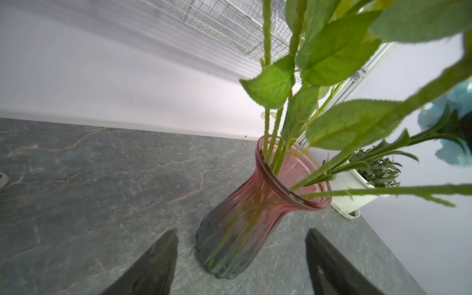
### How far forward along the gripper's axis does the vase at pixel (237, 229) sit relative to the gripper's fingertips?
8.1 cm

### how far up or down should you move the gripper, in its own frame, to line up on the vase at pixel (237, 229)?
down 9.7 cm

